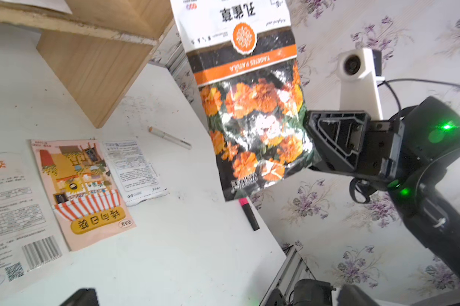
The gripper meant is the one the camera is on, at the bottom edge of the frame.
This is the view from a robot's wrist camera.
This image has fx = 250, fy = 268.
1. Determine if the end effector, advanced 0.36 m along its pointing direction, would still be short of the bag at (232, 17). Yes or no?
no
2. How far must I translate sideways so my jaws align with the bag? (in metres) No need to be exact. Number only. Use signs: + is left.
-0.01
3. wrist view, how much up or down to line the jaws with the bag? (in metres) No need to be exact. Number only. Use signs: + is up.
0.09
